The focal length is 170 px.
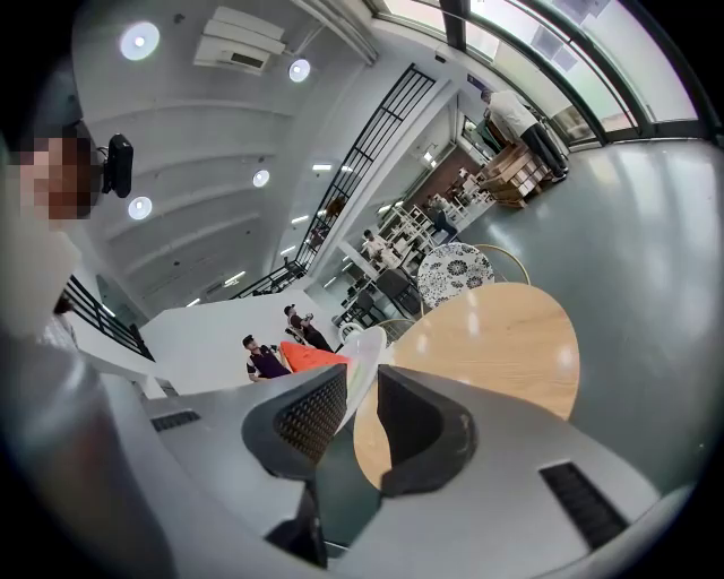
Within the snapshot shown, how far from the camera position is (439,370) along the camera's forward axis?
1.174 ft

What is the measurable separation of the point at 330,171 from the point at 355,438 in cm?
595.8

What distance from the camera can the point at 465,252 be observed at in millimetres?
780

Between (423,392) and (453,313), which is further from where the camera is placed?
(453,313)

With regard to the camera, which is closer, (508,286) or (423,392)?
(423,392)

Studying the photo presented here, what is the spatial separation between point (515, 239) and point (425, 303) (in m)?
1.848

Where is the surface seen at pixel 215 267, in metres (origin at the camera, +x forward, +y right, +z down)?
(4.768, -5.001, -0.541)

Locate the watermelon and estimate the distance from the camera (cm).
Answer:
(311, 356), 13.6 cm

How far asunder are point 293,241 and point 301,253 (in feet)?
2.045

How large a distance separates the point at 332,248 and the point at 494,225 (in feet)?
15.000

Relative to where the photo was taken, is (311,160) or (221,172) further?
(311,160)

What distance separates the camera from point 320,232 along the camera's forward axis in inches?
229.44

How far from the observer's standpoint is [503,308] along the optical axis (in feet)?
1.086

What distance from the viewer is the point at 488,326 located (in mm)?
336

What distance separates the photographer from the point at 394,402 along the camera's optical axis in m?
0.084

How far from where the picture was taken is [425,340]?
19.68 inches

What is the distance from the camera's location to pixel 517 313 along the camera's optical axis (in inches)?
11.25

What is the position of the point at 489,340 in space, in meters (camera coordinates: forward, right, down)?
(0.303, 0.267, 0.122)
